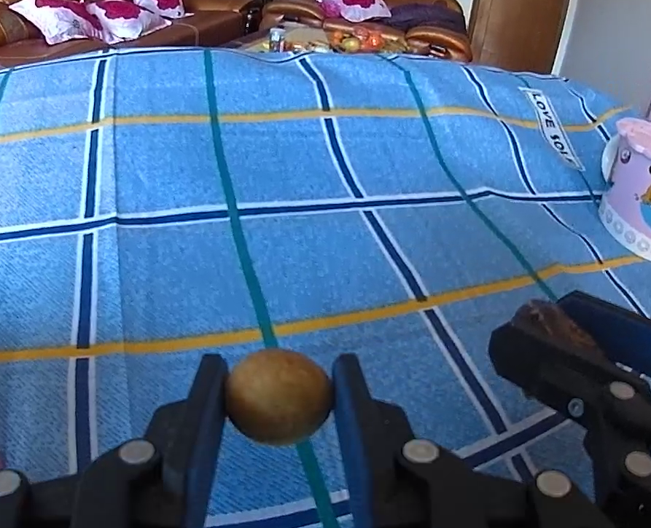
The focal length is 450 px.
Between pixel (87, 486) and the small round tan fruit @ (279, 398), the object deeper in the scene is the small round tan fruit @ (279, 398).
Of pixel (184, 304) and pixel (130, 26), the one nearer the lens is pixel (184, 304).
Straight-line distance, the small round tan fruit @ (279, 398) to pixel (587, 61): 4101 millimeters.
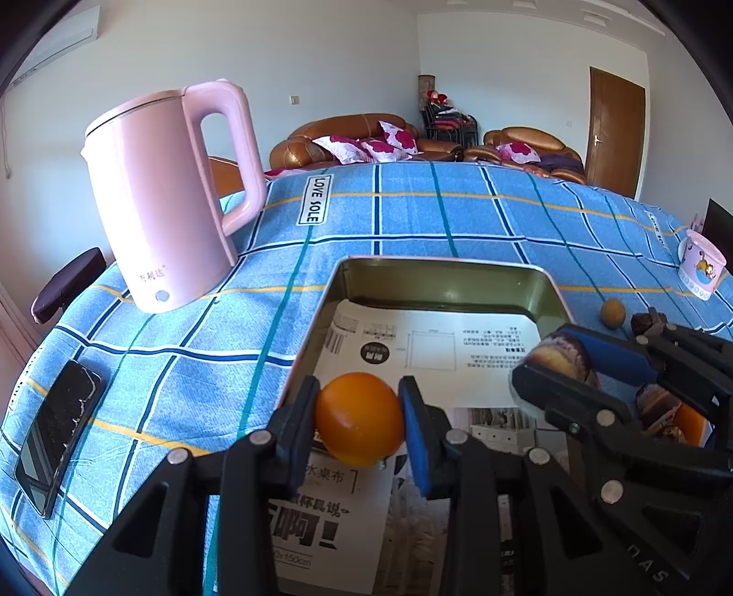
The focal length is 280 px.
Between pixel (276, 241) and pixel (281, 317), the object deeper in the scene is pixel (276, 241).
Of pixel (298, 430) and the tin @ (440, 280), the one nearer the lens is pixel (298, 430).
Straight-line distance, pixel (281, 317) to the tin @ (440, 280): 124 millimeters.
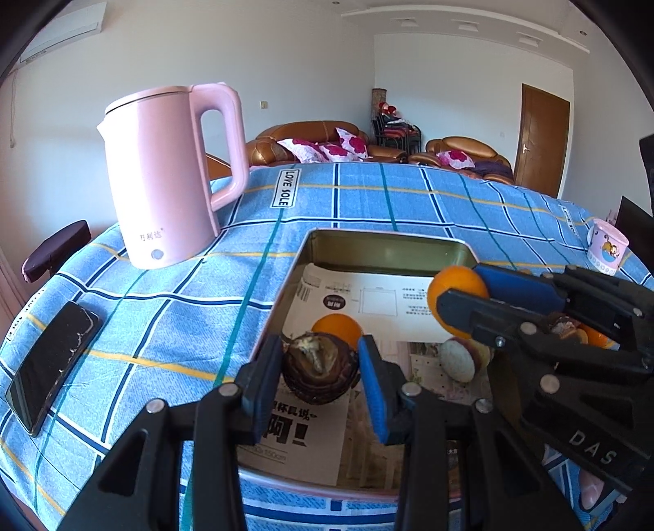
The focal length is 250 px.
Between the brown armchair @ (466, 150) and pixel (240, 152), the object deeper in the scene is the brown armchair @ (466, 150).
Of the rectangular metal tin @ (388, 244) and pixel (425, 183), the one nearer the lens is the rectangular metal tin @ (388, 244).
Straight-line distance, the rectangular metal tin @ (388, 244) to the brown armchair @ (466, 150): 3769 millimeters.
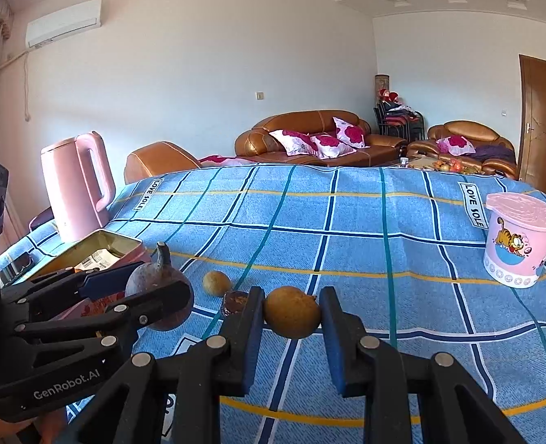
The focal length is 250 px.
Between pixel (287, 206) and pixel (261, 416), the object deeper in the scene is pixel (287, 206).
Of the brown fruit @ (292, 313) and pixel (145, 86), the one nearer the lens is the brown fruit @ (292, 313).
Straight-line distance, the brown fruit @ (292, 313) to pixel (431, 83): 4364 millimeters.
